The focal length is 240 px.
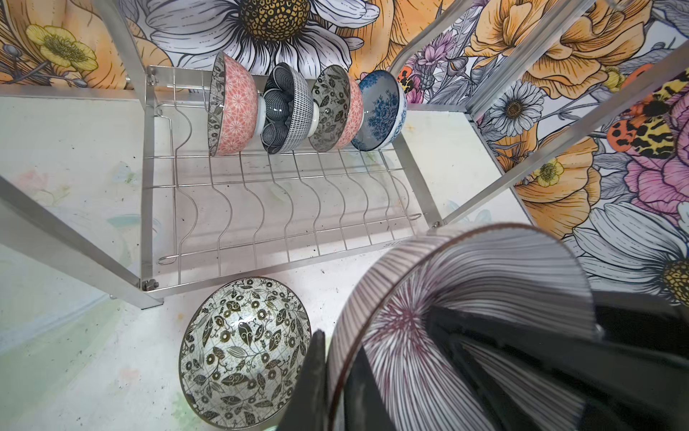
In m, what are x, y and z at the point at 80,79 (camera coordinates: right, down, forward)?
(-0.387, -0.181, 0.365)

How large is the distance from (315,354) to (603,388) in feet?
0.279

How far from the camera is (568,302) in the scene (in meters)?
0.102

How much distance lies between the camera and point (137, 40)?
342mm

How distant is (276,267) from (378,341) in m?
0.225

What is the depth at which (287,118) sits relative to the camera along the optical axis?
1.280 feet

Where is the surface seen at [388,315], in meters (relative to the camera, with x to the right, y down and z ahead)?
(0.026, 0.050, 0.119)

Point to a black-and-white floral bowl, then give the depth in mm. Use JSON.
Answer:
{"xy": [246, 354], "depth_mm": 266}

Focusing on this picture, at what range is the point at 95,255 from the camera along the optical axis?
0.507 ft

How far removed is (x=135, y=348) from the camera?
24.6cm

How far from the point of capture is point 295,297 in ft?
0.850

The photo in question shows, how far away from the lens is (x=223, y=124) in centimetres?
26.6

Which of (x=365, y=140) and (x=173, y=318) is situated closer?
(x=173, y=318)

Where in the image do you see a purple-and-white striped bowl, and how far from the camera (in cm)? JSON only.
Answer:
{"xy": [465, 299], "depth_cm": 11.7}

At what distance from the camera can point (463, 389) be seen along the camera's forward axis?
0.119 meters

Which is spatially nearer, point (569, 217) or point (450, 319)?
point (450, 319)

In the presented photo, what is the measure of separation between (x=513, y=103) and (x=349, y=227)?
0.560 metres

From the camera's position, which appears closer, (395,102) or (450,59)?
(395,102)

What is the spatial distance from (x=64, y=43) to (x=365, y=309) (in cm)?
50.9
